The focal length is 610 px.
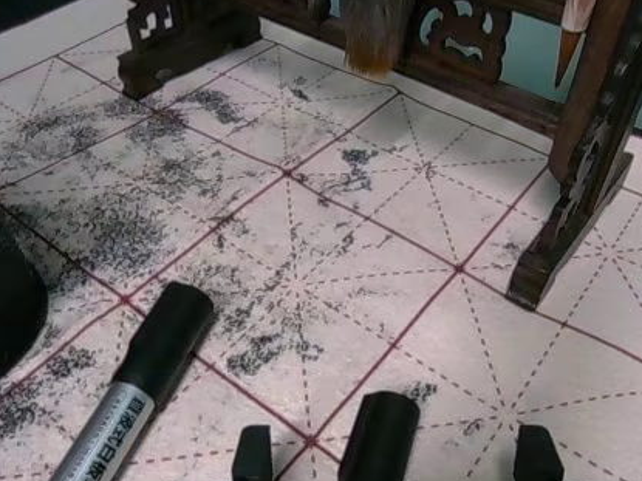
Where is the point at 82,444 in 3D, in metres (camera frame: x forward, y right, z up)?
(0.194, -0.074, -0.064)

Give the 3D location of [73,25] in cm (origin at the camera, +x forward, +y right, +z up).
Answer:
(42.4, -16.6, 14.5)

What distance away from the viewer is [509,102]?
25.0cm

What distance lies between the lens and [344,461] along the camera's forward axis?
0.189 m

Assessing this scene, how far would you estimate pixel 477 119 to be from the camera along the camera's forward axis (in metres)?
0.338

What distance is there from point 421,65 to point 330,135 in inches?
2.98

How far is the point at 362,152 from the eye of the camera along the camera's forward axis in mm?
318

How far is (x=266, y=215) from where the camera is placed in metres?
0.285

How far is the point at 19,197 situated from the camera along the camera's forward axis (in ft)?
0.980

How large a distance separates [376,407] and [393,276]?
0.074 metres

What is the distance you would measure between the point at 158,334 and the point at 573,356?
6.08 inches

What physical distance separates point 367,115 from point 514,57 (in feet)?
0.306

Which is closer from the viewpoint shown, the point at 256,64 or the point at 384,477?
the point at 384,477

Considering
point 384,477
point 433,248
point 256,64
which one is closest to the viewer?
point 384,477

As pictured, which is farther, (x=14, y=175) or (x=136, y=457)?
(x=14, y=175)

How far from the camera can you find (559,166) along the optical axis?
0.244 m

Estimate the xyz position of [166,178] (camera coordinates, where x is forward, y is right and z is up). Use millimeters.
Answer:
(306, -75, 30)

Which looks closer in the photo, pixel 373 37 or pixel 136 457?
pixel 136 457

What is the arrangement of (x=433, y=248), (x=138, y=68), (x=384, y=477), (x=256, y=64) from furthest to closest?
(x=256, y=64), (x=138, y=68), (x=433, y=248), (x=384, y=477)

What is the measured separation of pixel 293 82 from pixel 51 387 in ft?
0.721

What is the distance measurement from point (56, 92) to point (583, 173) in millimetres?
298

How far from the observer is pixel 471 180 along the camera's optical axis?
0.301 metres

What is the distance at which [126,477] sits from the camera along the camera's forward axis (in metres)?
0.202
